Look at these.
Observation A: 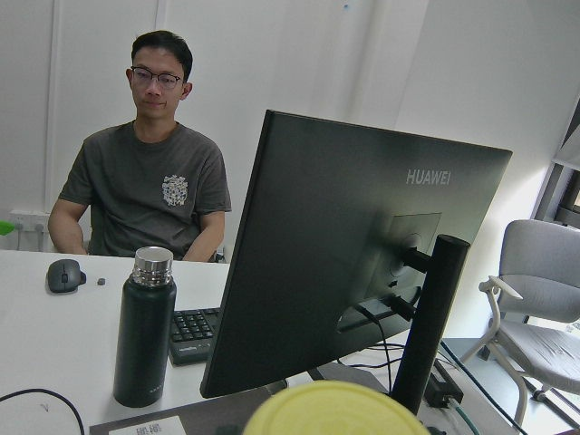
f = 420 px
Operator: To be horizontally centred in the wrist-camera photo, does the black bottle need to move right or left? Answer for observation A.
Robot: right
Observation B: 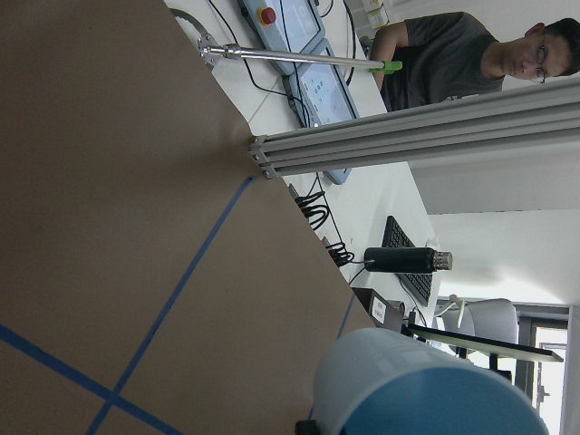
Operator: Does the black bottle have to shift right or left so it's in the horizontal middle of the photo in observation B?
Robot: left
